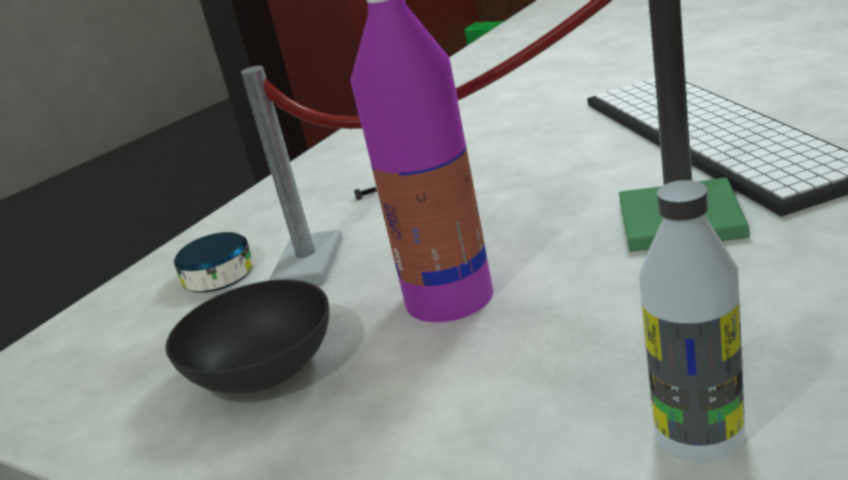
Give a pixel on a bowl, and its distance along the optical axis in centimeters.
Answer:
(250, 336), 86.1 centimeters

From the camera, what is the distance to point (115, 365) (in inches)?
34.71

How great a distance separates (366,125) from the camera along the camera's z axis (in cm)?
76.6

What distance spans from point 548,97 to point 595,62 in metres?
0.156

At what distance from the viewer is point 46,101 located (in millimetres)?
3910

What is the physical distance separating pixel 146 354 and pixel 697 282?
56.8 centimetres

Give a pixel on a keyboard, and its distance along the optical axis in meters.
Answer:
(740,147), 1.004 meters

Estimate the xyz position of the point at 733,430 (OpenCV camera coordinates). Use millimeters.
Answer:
(210, 129, 603)

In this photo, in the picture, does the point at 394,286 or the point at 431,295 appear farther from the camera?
the point at 394,286

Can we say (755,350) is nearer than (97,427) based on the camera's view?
Yes

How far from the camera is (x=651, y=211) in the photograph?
3.001 ft

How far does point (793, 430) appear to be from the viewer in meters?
0.620

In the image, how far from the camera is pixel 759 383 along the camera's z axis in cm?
67.1

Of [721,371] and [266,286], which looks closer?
[721,371]

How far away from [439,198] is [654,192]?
0.291 m

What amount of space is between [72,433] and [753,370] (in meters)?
0.581

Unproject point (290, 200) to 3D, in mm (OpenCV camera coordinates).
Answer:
(-142, -42, 947)

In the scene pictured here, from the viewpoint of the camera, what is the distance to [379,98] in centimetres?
73.9

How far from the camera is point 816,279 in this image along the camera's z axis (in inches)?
30.56
